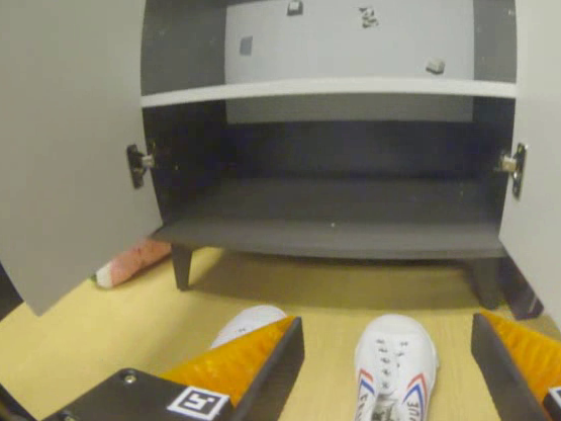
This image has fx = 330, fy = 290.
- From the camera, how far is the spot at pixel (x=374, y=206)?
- 18.0 in
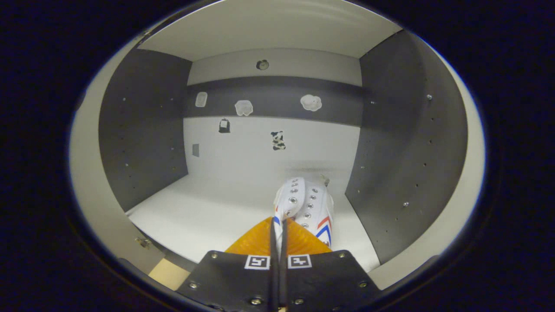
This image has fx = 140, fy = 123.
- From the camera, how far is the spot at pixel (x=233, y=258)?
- 2.4 in
